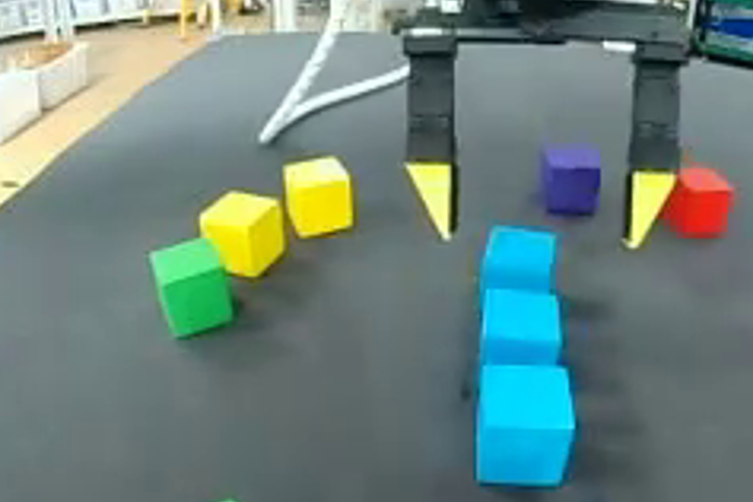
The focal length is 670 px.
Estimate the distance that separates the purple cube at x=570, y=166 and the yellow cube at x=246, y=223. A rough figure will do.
A string stretched from the purple cube at x=570, y=166 to the yellow cube at x=246, y=223 would measure 18 centimeters.
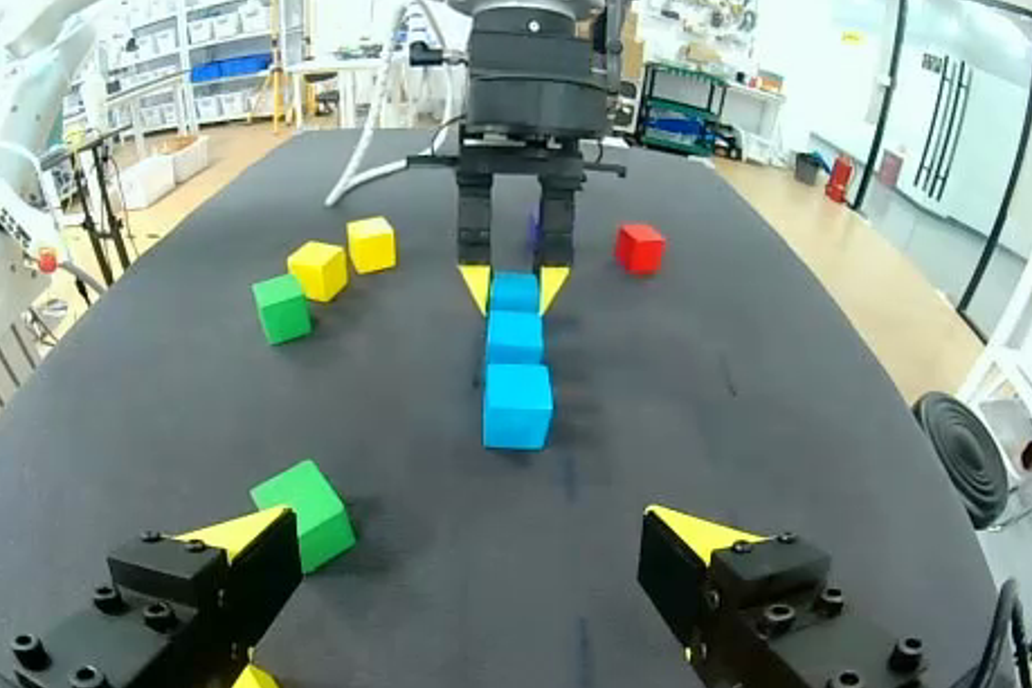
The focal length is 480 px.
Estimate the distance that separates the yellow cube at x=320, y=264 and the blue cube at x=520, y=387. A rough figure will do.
A string stretched from the yellow cube at x=320, y=264 to the blue cube at x=520, y=387 would measure 17 centimeters.
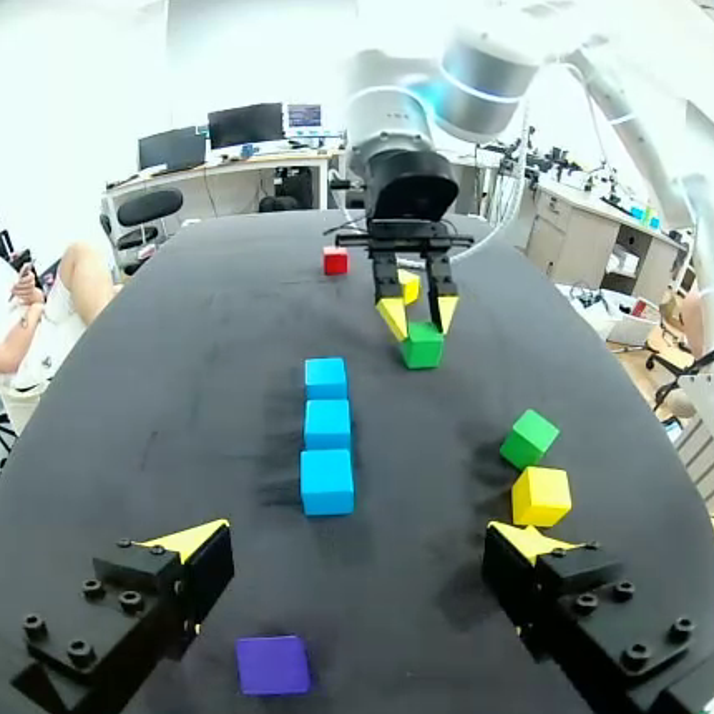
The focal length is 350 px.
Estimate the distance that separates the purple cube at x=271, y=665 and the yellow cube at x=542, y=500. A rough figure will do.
A string stretched from the purple cube at x=271, y=665 to the yellow cube at x=542, y=500 would measure 18 centimeters.
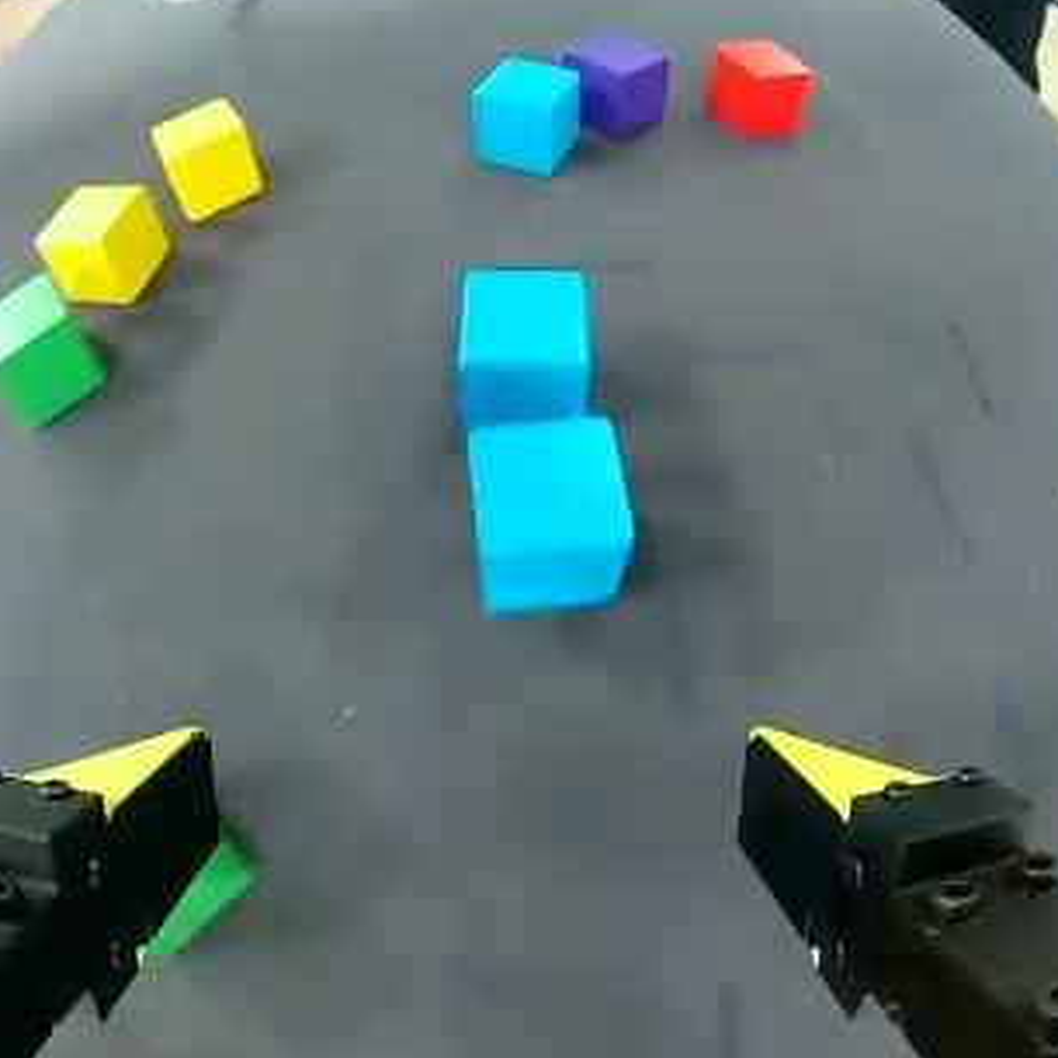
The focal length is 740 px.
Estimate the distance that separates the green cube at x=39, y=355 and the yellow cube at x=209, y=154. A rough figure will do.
A string stretched from the green cube at x=39, y=355 to the yellow cube at x=209, y=154 would measure 10 centimeters.
